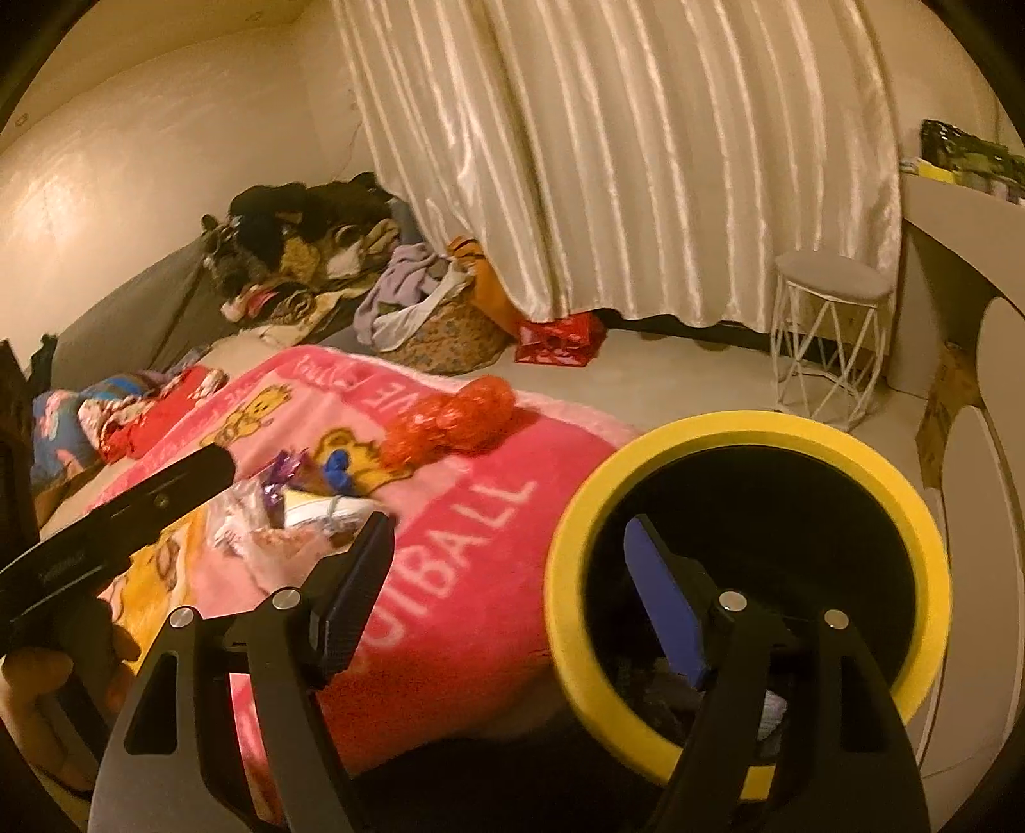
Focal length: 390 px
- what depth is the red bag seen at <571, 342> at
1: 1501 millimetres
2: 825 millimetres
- 1
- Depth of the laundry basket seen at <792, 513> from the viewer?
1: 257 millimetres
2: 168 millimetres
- 1
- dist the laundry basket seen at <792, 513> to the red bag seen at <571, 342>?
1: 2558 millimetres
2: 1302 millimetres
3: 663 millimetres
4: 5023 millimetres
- 2
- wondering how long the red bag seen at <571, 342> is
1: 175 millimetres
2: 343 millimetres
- 2
